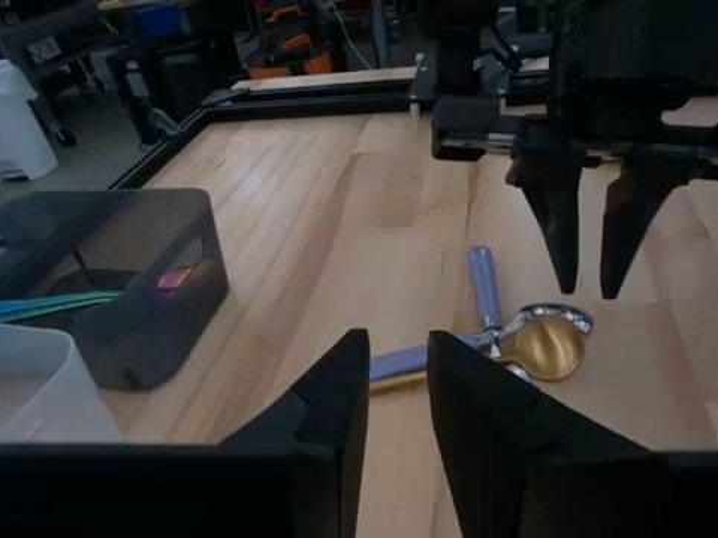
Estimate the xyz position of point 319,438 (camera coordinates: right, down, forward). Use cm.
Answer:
(-0.5, 2.1, 6.0)

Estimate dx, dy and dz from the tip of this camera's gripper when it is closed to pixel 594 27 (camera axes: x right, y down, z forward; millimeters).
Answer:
(96, -130, 109)

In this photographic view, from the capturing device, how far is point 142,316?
0.304m

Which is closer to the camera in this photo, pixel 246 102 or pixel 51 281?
pixel 51 281

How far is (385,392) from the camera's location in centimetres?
29.8

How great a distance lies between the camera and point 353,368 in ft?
0.275

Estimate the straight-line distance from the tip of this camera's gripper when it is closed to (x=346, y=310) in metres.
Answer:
0.253

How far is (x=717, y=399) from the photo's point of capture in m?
0.262

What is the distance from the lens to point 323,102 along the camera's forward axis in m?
0.668

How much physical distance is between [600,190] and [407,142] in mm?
222

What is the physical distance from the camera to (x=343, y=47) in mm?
2913

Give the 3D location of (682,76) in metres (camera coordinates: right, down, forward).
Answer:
(0.131, -0.078, 0.195)

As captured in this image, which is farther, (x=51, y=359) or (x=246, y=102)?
(x=246, y=102)

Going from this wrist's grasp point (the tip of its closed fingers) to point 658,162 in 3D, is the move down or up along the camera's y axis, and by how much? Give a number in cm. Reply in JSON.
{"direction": "up", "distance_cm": 7.5}

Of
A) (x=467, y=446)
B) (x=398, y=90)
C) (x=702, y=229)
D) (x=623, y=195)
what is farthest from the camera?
(x=398, y=90)

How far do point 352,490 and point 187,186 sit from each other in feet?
1.773

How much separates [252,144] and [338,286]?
1.080 feet

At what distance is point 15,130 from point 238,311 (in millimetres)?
3069

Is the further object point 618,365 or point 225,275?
point 225,275

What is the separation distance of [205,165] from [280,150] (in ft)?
0.311

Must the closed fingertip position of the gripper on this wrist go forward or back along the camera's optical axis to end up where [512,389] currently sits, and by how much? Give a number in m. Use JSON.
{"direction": "back", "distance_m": 0.034}

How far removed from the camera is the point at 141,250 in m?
0.414

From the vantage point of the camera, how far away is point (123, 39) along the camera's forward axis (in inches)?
125.95

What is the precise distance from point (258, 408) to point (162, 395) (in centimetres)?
7.0

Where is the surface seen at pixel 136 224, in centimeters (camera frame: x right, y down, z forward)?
(-18.3, -3.6, 39.9)

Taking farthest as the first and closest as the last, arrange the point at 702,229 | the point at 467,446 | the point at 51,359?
the point at 702,229
the point at 51,359
the point at 467,446

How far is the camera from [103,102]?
3810 mm
